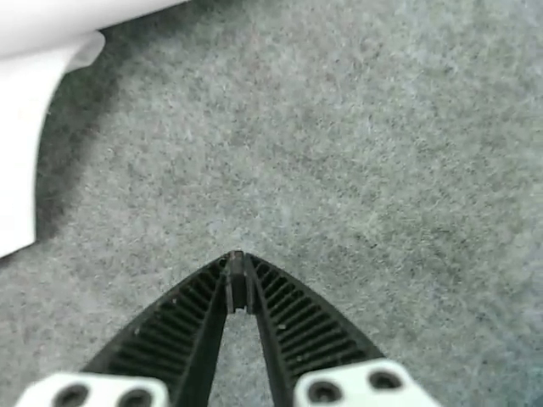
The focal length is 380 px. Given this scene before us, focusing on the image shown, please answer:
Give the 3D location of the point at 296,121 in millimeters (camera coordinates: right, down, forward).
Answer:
(12, -29, 142)

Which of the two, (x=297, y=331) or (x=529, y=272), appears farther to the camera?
(x=529, y=272)

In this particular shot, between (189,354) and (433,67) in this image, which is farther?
(433,67)

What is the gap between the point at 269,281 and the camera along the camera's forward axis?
0.115m

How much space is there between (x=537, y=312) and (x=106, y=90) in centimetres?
18.4

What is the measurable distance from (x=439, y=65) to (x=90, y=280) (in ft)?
0.496

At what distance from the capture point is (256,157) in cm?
14.3

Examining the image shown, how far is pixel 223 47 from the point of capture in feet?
0.457

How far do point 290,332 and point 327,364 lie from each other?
0.013 meters

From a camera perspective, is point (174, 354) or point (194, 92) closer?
point (174, 354)

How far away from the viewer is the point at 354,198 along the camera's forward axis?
145mm

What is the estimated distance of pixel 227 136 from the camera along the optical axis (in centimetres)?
14.2

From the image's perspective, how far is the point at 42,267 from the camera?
143 millimetres

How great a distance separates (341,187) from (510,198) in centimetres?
6.4

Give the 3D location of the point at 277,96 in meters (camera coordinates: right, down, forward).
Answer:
(0.005, -0.038, 0.141)

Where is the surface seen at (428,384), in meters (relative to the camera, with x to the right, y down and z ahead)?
(0.065, 0.072, 0.151)

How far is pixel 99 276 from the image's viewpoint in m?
0.144

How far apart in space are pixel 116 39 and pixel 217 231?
7.8cm

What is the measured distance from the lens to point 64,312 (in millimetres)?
145

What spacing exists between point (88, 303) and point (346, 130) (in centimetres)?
11.6

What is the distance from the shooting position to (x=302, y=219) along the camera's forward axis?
0.475 feet
